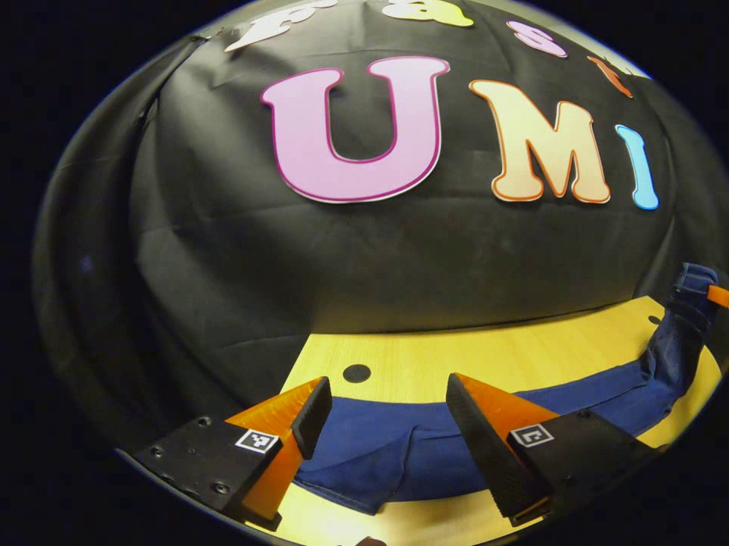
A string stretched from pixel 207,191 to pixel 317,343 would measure 45.0 centimetres.
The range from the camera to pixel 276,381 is 63.3 centimetres.
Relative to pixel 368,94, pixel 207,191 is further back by 9.0 centimetres.
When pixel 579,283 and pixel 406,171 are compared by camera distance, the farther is pixel 579,283.
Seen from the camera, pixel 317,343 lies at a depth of 54.7 centimetres.
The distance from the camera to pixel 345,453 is 26.3 centimetres.
